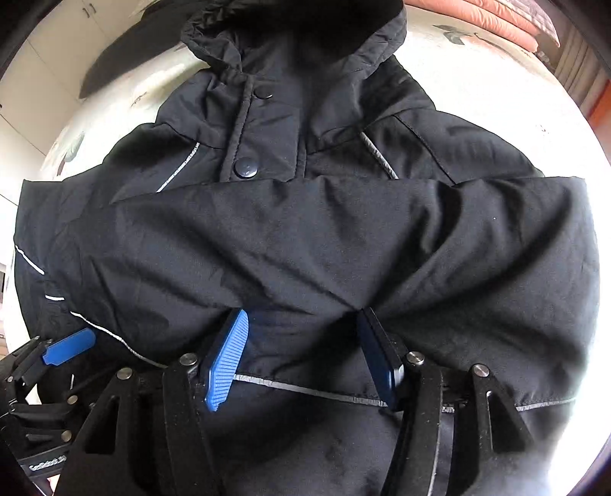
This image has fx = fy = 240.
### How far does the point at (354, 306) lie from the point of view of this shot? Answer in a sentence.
From where the picture was taken, the point at (354, 306) is about 4.8 in away.

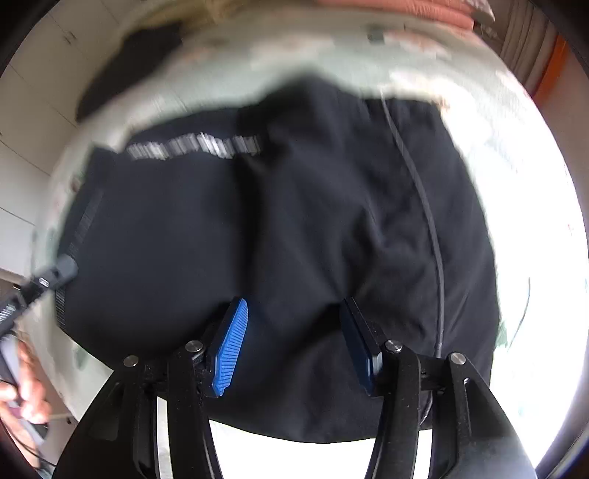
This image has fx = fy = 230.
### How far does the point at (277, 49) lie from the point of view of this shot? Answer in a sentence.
From where the picture was taken, the point at (277, 49) is about 14.3 in away.

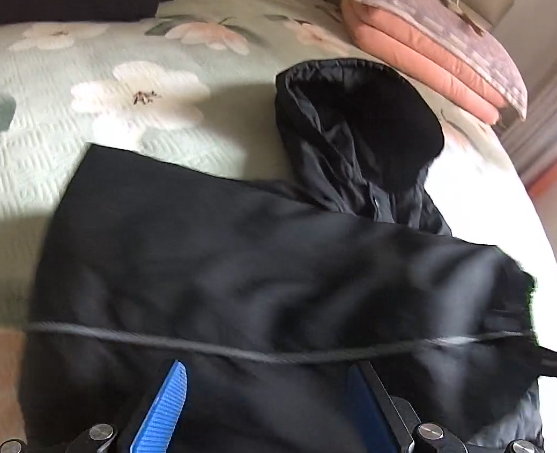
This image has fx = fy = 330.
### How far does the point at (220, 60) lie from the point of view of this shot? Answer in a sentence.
From where the picture was taken, the point at (220, 60) is about 21.0 in away.

